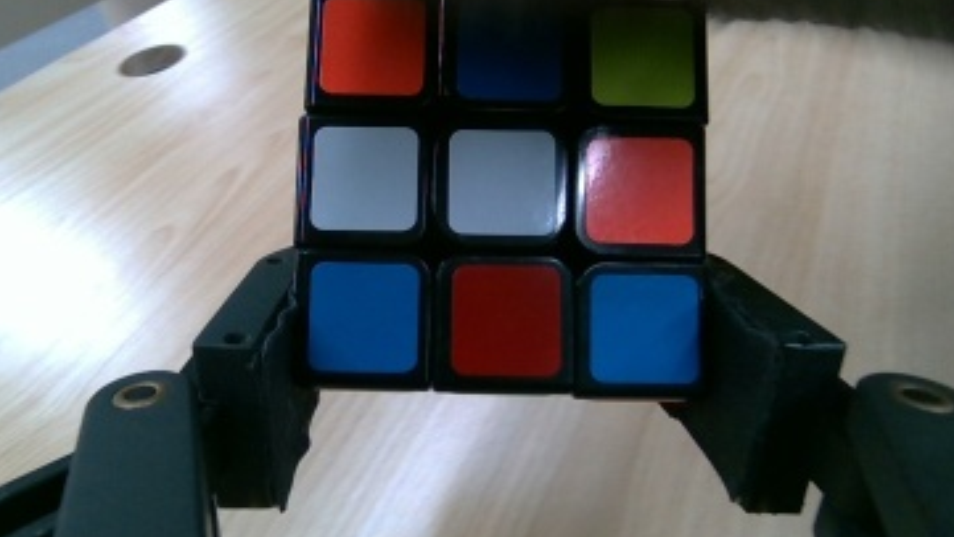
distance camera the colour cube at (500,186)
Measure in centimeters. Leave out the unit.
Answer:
8.5
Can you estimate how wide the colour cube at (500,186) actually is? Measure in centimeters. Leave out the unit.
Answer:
6.0
